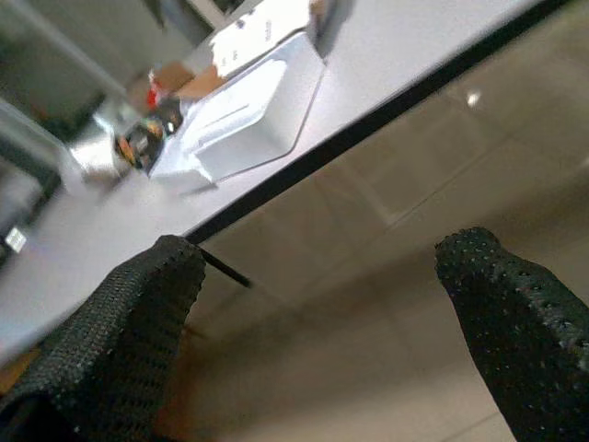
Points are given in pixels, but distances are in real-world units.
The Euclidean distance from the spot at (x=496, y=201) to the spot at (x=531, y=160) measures 13.4 cm.
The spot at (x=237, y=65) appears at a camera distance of 36.2 cm.
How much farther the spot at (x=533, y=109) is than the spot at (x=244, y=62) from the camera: 64.0 cm.
